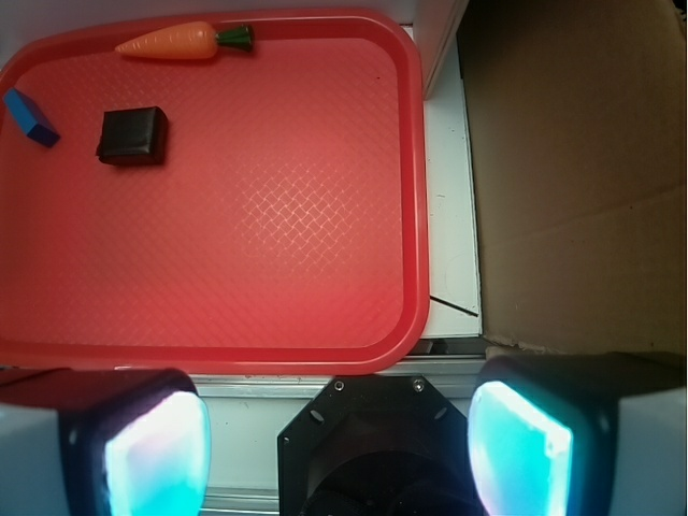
Need depth of the spot at pixel <259, 357> from the camera. Report lengths in m. Leave out the unit.
Answer: 0.272
Which is further off, the spot at pixel <343, 399> or the spot at pixel <231, 220>?
Answer: spot at pixel <231, 220>
how far is it the spot at pixel <181, 354> to the spot at pixel <349, 192>
Report lengths in m. Leave out the unit.
Answer: 0.186
From the camera, how far is the spot at pixel <208, 29>? Report lengths in m. Leave out the unit.
Answer: 0.284
Please report the distance between the lens and the spot at pixel <181, 354>. Report lengths in m. Leave out the unit.
Answer: 0.276
Say the depth of the spot at pixel <349, 192>. Report lengths in m. Leave out the unit.
Answer: 0.289
